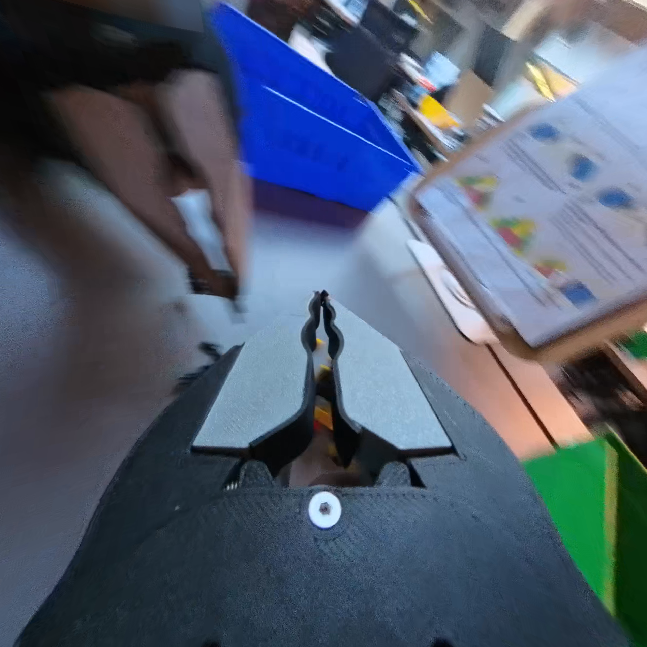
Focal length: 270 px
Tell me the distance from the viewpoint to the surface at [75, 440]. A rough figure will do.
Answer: Approx. 0.14 m
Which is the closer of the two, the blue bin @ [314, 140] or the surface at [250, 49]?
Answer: The blue bin @ [314, 140]
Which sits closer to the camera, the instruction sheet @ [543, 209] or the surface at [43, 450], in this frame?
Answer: The surface at [43, 450]
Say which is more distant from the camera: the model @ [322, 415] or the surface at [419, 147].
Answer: The surface at [419, 147]
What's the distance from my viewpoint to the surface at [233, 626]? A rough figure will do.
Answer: Approx. 0.04 m
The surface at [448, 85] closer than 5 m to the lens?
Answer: Yes
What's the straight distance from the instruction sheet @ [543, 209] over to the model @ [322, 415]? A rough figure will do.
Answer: Approx. 0.41 m
